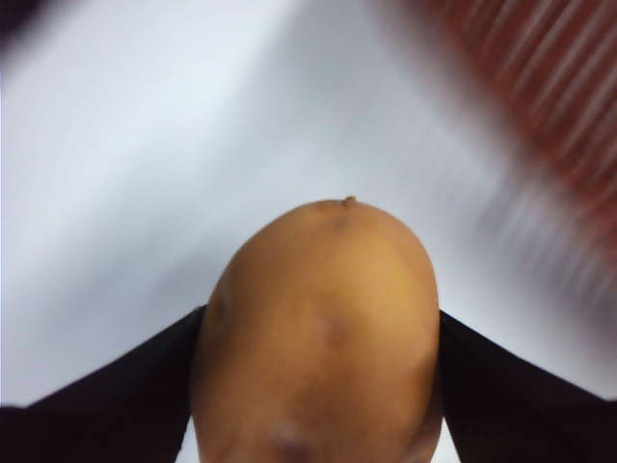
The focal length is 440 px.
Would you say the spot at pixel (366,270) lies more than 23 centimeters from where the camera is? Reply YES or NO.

NO

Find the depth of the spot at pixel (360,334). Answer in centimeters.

9.0

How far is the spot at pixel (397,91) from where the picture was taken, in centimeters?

28.4

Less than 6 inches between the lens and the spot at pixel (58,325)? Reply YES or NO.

NO

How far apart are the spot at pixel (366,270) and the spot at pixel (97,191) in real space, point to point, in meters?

0.244

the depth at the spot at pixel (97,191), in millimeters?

283

